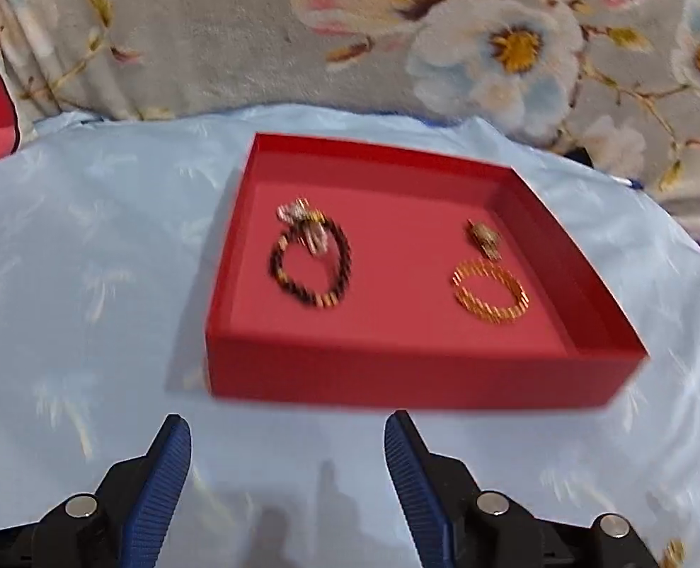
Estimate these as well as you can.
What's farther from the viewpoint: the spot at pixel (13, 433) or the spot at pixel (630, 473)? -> The spot at pixel (630, 473)
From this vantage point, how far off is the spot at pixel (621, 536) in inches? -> About 2.4 in
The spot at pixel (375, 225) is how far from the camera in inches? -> About 13.7 in
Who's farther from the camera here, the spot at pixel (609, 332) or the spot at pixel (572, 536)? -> The spot at pixel (609, 332)
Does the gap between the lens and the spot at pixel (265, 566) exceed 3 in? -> Yep
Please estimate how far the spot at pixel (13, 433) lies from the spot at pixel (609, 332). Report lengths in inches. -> About 13.4 in
